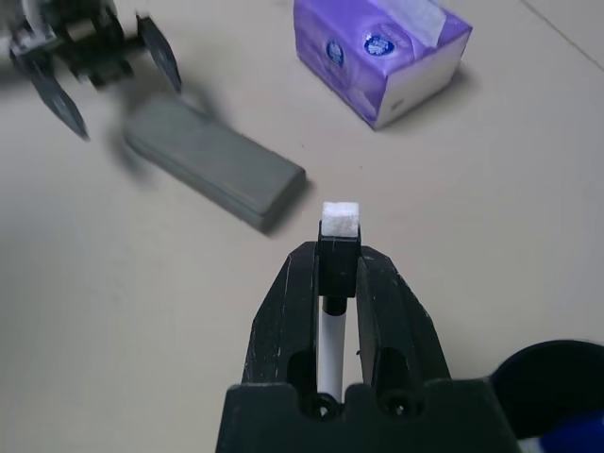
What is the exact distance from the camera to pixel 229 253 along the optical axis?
28.7cm

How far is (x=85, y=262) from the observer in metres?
0.287

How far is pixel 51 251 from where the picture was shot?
29.2cm

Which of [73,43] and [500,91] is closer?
[73,43]

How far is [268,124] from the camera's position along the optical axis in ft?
1.114

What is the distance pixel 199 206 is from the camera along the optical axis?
1.002ft

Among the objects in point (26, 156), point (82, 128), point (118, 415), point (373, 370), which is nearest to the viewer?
point (373, 370)

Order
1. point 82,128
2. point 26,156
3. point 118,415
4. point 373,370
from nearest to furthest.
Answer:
point 373,370, point 118,415, point 82,128, point 26,156

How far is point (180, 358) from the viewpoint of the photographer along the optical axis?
25.5 centimetres

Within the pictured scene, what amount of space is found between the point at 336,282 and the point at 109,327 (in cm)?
21.5

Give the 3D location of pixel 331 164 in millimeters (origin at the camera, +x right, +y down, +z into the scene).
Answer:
(30, -53, 318)

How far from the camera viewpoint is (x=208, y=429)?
0.770 feet

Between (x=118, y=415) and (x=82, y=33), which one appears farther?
(x=82, y=33)

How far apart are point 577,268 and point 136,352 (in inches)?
12.66

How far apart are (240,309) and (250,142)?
0.429ft

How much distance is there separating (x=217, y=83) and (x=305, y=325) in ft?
1.092

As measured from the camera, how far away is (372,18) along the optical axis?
29.8 cm

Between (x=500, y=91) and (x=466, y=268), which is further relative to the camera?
(x=500, y=91)

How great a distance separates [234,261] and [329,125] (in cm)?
15.1

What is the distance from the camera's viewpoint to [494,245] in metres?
0.280

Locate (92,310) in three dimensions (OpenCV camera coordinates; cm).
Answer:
(-14.9, 6.2, 27.1)

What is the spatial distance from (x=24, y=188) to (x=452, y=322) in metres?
0.364

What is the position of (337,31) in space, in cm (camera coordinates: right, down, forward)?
(3.3, -15.7, 29.8)
